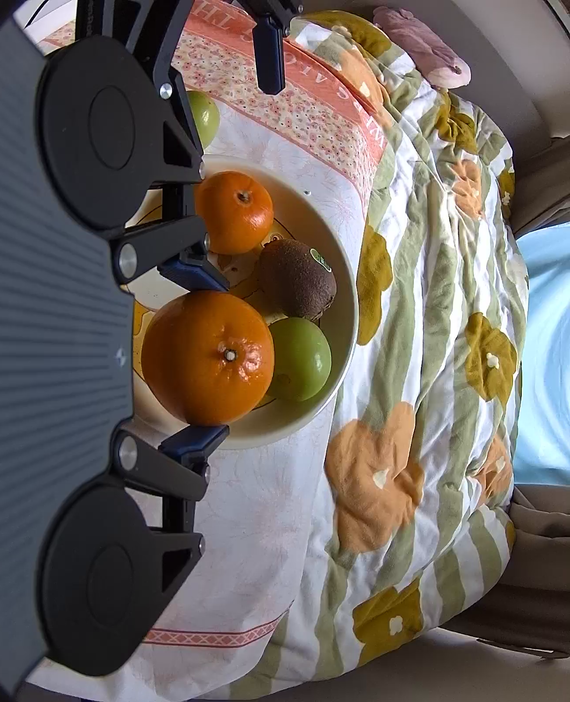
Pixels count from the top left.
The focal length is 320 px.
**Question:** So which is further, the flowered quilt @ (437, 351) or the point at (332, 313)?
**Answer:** flowered quilt @ (437, 351)

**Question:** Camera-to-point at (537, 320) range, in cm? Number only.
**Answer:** 113.5

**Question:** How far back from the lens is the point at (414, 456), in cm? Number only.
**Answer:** 59.6

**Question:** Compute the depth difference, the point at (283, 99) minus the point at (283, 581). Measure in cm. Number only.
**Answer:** 5.3

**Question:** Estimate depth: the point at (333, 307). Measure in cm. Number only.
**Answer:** 25.3

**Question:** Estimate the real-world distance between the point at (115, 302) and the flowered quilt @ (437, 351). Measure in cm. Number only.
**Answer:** 68.9

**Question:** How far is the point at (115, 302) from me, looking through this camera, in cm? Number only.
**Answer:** 5.4

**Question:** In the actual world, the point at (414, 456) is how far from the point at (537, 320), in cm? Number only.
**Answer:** 102.4

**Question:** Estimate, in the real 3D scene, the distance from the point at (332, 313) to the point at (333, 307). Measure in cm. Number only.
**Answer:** 0.5

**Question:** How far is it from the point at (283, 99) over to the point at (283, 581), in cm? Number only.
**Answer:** 47.5

